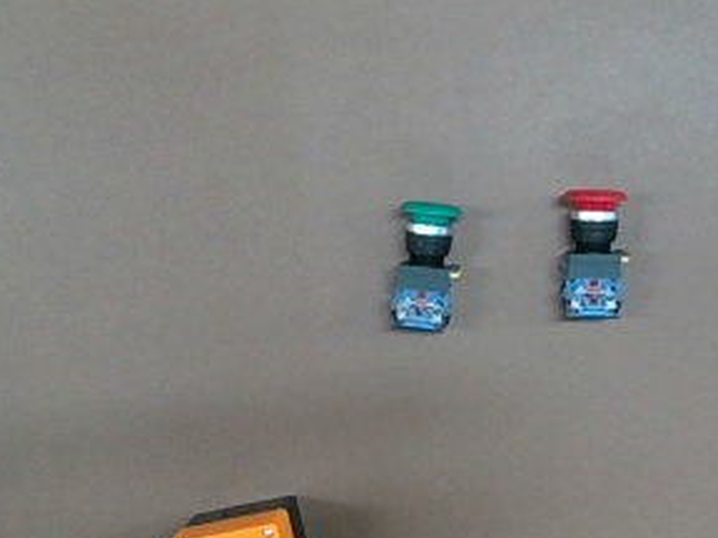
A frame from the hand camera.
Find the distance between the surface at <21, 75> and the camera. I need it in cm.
The depth is 64.8 centimeters.

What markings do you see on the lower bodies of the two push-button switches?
Blue and white, with a red spot

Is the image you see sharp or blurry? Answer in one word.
Blurry

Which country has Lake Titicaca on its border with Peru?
Bolivia

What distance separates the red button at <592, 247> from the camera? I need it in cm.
58.8 centimeters.

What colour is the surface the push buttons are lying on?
Greyish brown

